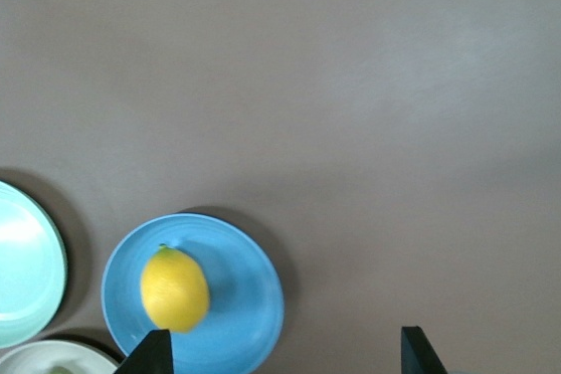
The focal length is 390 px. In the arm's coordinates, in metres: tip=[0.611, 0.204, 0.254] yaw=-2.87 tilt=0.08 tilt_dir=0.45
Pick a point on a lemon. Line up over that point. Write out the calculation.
Lemon: pixel (175, 295)
Going straight down, the gripper lands at: (320, 217)
Error right in the picture ≈ -0.139 m
Error up in the picture ≈ -0.065 m
Picture right, in the arm's axes = (cos(yaw), sin(yaw)) = (cos(-2.87), sin(-2.87)) = (-0.963, -0.268)
Picture up, in the arm's axes = (-sin(yaw), cos(yaw)) = (0.268, -0.963)
Move = error right × picture right + error up × picture up = -0.139 × (-0.963, -0.268) + (-0.065) × (0.268, -0.963) = (0.116, 0.100) m
Target = tip + move = (0.611, 0.204) + (0.116, 0.100) = (0.727, 0.304) m
Length of the move = √(0.116² + 0.100²) = 0.153 m
Lined up already (within 0.02 m)? 0.153 ≥ 0.02, so no
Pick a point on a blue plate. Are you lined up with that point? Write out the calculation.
Blue plate: pixel (27, 262)
Going straight down, the gripper lands at: (320, 217)
Error right in the picture ≈ -0.317 m
Error up in the picture ≈ -0.045 m
Picture right, in the arm's axes = (cos(yaw), sin(yaw)) = (cos(-2.87), sin(-2.87)) = (-0.963, -0.268)
Picture up, in the arm's axes = (-sin(yaw), cos(yaw)) = (0.268, -0.963)
Move = error right × picture right + error up × picture up = -0.317 × (-0.963, -0.268) + (-0.045) × (0.268, -0.963) = (0.293, 0.128) m
Target = tip + move = (0.611, 0.204) + (0.293, 0.128) = (0.904, 0.332) m
Length of the move = √(0.293² + 0.128²) = 0.320 m
Lined up (within 0.02 m)? 0.320 ≥ 0.02, so no
